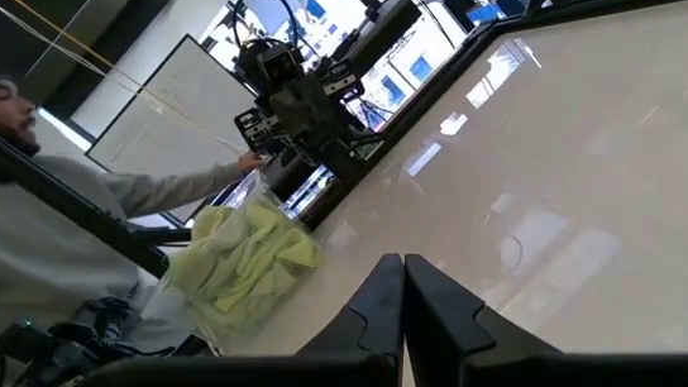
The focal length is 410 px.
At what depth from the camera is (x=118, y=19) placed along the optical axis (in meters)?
3.495

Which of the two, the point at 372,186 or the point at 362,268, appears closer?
the point at 362,268

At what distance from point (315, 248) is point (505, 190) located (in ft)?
1.128

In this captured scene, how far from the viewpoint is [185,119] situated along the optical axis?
356.0cm

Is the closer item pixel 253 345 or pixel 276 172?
pixel 253 345

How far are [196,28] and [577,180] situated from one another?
3827 millimetres

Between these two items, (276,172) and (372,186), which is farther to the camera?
(276,172)

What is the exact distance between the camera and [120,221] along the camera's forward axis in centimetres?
74.8

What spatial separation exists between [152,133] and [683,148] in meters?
3.792

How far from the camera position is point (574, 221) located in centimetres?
29.9

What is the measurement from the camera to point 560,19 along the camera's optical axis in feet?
1.849

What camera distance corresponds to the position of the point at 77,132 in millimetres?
3608

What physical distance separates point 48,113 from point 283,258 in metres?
3.853

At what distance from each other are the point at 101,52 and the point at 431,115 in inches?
145.75

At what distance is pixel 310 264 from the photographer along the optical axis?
2.099ft

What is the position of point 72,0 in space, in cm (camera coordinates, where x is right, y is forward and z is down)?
(-212.8, 335.3, -151.4)

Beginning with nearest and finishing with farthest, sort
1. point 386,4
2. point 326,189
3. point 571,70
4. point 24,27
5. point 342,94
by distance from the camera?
1. point 571,70
2. point 342,94
3. point 326,189
4. point 386,4
5. point 24,27

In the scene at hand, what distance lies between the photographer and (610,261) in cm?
25.3

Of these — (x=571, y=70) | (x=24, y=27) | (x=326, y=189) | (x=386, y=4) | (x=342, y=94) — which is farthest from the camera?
(x=24, y=27)

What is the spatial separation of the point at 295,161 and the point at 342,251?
0.560m

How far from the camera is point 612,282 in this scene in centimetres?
24.2

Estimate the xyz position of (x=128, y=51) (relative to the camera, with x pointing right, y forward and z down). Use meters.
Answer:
(-1.805, 3.551, -1.192)

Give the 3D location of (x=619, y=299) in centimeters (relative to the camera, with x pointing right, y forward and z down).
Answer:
(16.3, 23.2, 6.3)
